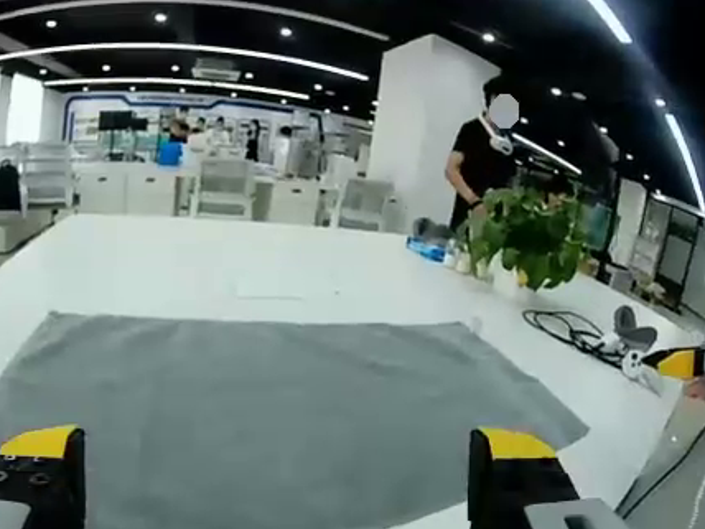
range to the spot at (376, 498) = 25cm
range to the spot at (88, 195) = 211cm
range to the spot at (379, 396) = 39cm
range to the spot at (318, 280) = 72cm
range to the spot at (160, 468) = 22cm
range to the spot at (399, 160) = 360cm
